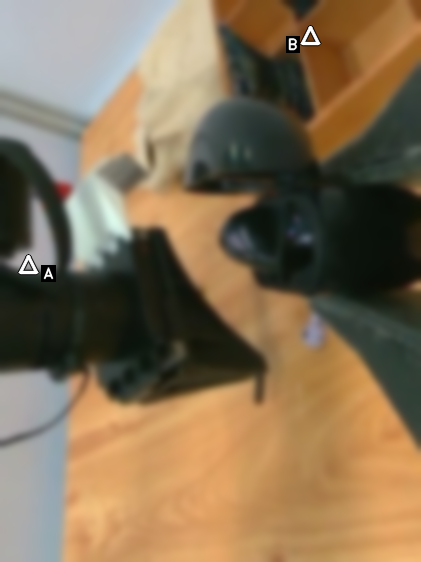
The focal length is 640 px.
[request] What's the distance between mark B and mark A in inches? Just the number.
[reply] 20.2
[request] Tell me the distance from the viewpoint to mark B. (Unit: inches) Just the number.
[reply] 17.4
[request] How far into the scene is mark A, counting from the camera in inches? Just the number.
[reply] 32.5
